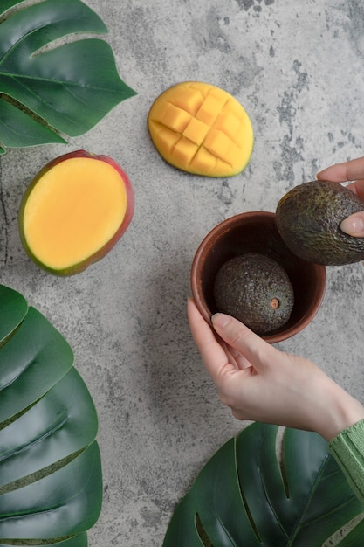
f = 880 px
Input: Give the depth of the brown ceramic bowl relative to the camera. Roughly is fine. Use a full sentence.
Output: The brown ceramic bowl is at a depth of 77 cm.
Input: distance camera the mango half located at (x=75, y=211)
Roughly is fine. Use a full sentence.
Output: Relative to the camera, the mango half located at (x=75, y=211) sits at a depth of 75 cm.
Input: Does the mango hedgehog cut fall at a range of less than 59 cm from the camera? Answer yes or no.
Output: No
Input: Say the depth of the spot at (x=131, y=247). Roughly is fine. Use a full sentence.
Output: The camera is separated from the spot at (x=131, y=247) by 82 cm.
